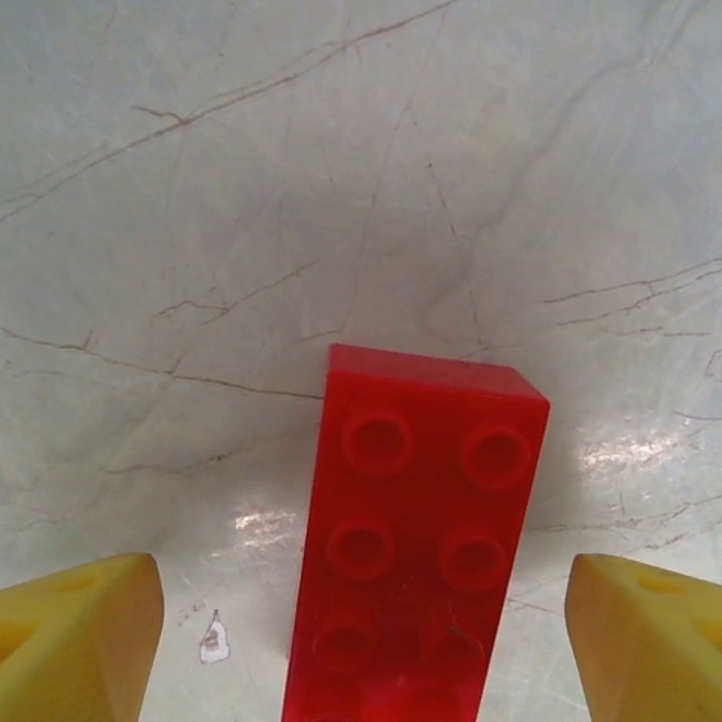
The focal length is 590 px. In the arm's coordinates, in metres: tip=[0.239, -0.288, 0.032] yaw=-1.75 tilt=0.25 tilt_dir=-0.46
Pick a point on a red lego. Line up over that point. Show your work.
Red lego: pixel (430, 442)
Where the gripper would land: (364, 586)
Error right in the picture ≈ 0.009 m
Error up in the picture ≈ 0.026 m
Picture right, in the arm's axes = (cos(yaw), sin(yaw)) = (cos(-1.75), sin(-1.75)) = (-0.178, -0.984)
Picture up, in the arm's axes = (-sin(yaw), cos(yaw)) = (0.984, -0.178)
Move = error right × picture right + error up × picture up = 0.009 × (-0.178, -0.984) + 0.026 × (0.984, -0.178) = (0.024, -0.013) m
Goal = tip + move = (0.239, -0.288) + (0.024, -0.013) = (0.263, -0.301) m
Distance to move = √(0.024² + (-0.013)²) = 0.027 m
Lined up before moving (within 0.02 m)? 0.027 ≥ 0.02, so no
